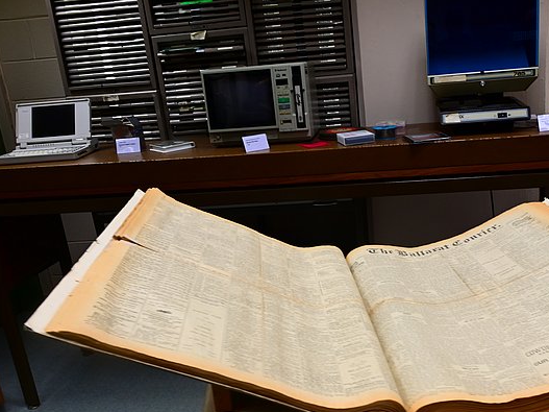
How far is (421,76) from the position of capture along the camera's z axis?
2258 millimetres

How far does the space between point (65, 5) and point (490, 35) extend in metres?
1.57

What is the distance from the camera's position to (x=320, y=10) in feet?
7.08

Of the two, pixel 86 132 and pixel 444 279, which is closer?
pixel 444 279

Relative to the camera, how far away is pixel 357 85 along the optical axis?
7.55 feet

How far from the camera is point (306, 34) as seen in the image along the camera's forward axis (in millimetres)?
2188

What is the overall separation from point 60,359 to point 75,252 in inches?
28.1

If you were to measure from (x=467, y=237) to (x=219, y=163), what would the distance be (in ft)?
3.86

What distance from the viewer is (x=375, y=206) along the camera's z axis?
8.01ft

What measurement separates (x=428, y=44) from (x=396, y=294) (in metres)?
1.55

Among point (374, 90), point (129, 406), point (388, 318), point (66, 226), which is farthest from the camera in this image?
point (66, 226)

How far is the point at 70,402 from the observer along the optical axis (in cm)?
200

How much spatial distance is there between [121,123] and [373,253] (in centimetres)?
162

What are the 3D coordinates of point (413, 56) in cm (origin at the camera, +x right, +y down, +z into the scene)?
(55, -59, 225)

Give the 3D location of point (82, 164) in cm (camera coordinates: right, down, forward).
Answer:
(-57, -12, 182)

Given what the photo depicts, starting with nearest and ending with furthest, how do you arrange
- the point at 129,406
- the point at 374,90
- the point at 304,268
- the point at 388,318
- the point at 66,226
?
the point at 388,318 → the point at 304,268 → the point at 129,406 → the point at 374,90 → the point at 66,226

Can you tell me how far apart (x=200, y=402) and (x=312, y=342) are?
1524 millimetres

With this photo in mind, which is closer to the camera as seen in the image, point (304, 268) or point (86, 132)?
point (304, 268)

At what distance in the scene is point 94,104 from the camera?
2414 mm

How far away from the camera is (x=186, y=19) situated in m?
2.22

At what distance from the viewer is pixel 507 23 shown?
1.92 metres

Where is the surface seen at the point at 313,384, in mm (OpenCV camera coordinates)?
(29, 136, 428)

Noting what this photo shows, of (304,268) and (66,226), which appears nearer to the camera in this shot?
(304,268)
